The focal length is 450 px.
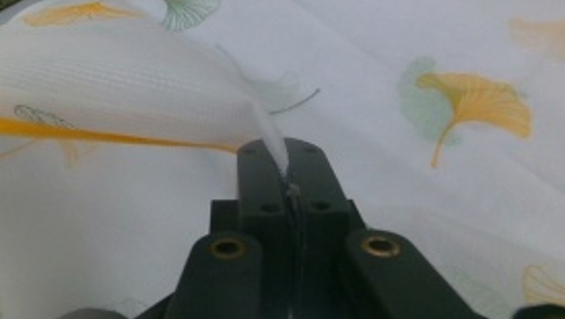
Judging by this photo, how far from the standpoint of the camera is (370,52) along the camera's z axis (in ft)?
0.809

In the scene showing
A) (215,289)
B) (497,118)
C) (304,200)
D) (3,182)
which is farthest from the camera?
(497,118)

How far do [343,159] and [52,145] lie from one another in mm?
143

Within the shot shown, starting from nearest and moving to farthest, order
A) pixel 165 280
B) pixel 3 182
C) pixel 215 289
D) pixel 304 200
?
pixel 215 289 < pixel 304 200 < pixel 165 280 < pixel 3 182

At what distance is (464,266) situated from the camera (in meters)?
0.183

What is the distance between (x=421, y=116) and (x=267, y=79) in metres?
0.079

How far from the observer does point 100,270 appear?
0.596 ft

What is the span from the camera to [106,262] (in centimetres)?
18.3

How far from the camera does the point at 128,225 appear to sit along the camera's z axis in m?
0.192

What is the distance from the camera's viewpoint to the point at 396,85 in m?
0.235

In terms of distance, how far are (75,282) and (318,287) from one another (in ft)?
0.450

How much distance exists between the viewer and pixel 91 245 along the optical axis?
0.615 ft

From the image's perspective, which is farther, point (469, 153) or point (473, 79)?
point (473, 79)

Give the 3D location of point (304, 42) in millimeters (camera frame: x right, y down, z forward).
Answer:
(12, -66, 251)

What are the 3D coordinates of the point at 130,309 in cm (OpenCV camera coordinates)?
(-6.0, 6.0, 17.4)

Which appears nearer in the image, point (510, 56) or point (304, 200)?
point (304, 200)

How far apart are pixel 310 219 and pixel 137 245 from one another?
0.129 m

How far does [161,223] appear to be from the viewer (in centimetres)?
19.3

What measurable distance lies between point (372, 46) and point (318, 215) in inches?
7.41

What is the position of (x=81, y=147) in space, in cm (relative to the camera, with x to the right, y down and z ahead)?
(-10.0, -0.6, 21.4)

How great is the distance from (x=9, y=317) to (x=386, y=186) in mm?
167

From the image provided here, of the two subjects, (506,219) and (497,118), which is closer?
(506,219)

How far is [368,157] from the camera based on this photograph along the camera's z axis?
0.210m
